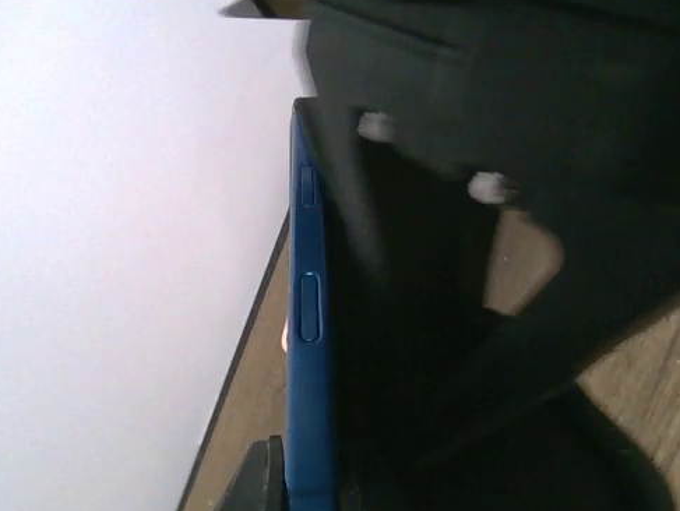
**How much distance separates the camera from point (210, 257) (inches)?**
21.4in

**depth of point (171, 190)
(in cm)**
50.0cm

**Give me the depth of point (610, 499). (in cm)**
8.1cm

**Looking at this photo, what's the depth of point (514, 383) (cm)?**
7.8cm

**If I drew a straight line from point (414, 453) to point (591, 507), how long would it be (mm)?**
32mm

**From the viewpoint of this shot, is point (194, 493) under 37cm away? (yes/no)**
no

